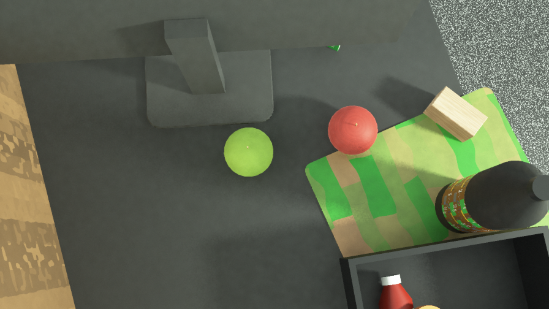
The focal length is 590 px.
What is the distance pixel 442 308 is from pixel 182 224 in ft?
1.477

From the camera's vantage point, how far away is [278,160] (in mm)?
1005

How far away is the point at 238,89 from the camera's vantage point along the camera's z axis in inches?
39.94

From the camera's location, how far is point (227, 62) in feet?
3.355

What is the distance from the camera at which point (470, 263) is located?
971mm

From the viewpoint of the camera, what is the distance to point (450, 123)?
0.971m

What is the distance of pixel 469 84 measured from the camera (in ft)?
5.976

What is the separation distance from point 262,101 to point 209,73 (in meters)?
0.140

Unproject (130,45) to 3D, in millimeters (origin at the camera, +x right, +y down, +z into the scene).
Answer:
(-204, -155, 833)

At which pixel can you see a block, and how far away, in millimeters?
(455,114), 957 millimeters

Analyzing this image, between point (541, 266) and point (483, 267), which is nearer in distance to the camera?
point (541, 266)

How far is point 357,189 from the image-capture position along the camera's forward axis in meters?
0.994

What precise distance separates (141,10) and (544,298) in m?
0.720

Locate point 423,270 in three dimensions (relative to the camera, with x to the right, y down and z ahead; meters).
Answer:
(0.246, 0.191, 0.969)

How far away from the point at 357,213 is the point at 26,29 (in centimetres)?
57.7

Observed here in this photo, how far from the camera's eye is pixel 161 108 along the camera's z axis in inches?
39.73

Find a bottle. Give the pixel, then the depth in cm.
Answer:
(495,199), 74.3 cm

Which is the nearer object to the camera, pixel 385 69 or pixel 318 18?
pixel 318 18

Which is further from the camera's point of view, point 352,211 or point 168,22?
point 352,211
